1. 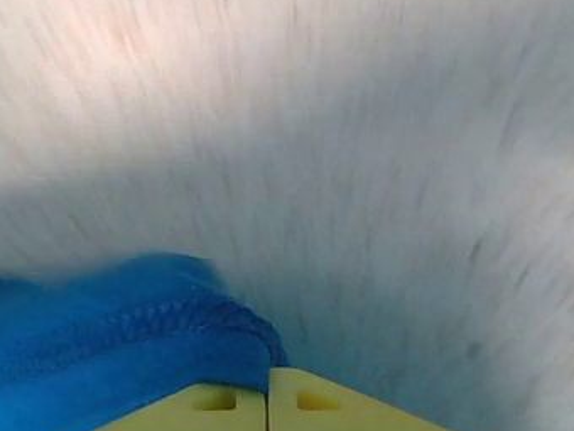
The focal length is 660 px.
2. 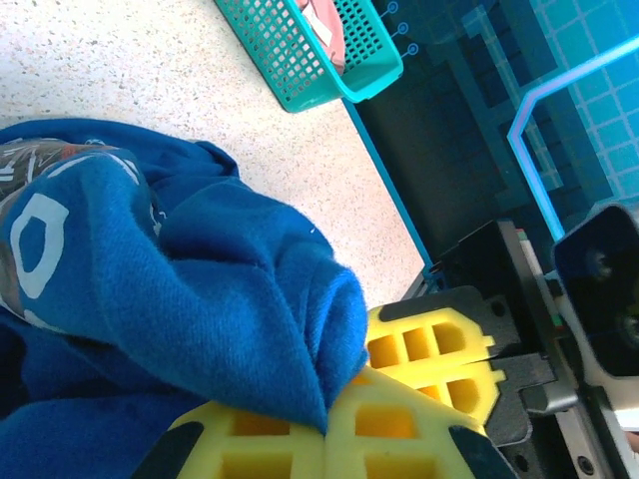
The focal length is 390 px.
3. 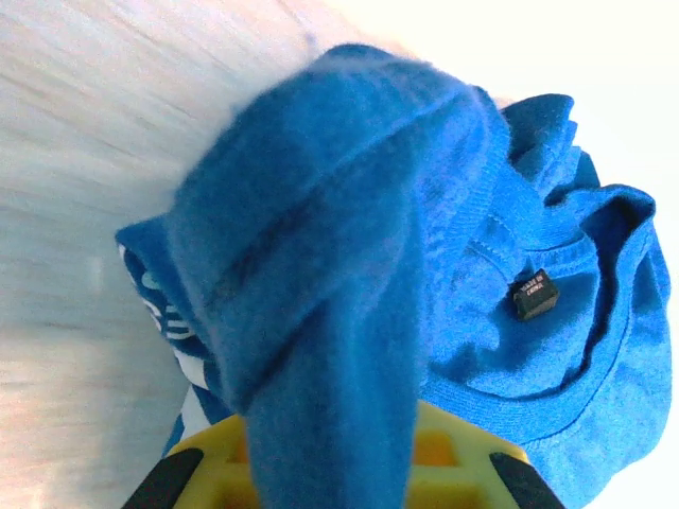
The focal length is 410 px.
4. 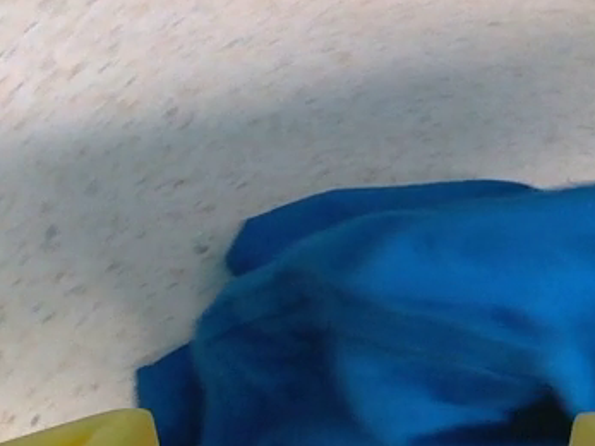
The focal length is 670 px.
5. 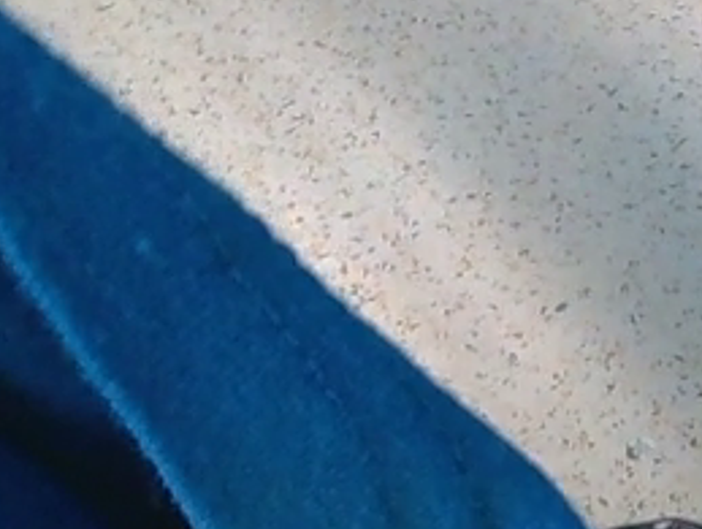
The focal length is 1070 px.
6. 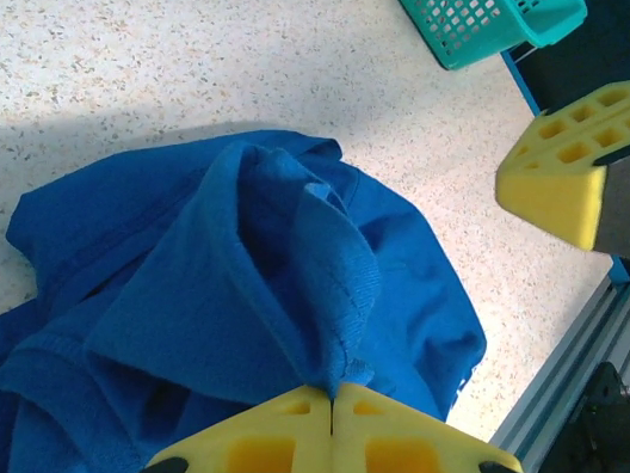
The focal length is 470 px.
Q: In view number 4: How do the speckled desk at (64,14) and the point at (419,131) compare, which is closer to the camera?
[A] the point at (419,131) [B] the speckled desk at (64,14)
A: [B] the speckled desk at (64,14)
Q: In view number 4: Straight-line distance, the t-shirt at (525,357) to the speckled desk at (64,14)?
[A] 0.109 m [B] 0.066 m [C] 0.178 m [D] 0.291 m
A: [D] 0.291 m
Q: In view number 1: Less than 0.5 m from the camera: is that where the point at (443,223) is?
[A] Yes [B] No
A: [A] Yes
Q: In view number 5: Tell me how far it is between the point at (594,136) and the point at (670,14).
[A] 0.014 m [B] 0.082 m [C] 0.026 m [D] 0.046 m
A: [B] 0.082 m
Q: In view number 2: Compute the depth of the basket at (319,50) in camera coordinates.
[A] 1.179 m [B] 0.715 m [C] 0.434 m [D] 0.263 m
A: [C] 0.434 m
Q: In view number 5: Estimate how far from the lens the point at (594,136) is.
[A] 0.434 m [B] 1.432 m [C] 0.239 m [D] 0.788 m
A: [A] 0.434 m
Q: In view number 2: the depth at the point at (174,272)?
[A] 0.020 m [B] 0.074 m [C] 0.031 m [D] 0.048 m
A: [B] 0.074 m
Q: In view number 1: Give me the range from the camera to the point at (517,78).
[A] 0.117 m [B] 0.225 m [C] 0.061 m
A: [B] 0.225 m
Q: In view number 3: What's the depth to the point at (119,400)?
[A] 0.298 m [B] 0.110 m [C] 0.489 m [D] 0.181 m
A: [B] 0.110 m
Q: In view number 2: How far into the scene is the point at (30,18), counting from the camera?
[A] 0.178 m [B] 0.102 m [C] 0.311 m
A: [C] 0.311 m
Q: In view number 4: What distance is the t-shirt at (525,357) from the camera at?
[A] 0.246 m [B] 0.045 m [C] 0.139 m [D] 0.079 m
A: [C] 0.139 m
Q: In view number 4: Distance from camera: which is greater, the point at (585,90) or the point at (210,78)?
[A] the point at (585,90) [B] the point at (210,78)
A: [A] the point at (585,90)
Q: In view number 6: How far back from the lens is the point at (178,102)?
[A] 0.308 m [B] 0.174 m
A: [A] 0.308 m
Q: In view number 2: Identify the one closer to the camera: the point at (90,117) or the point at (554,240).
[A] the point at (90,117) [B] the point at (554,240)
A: [A] the point at (90,117)
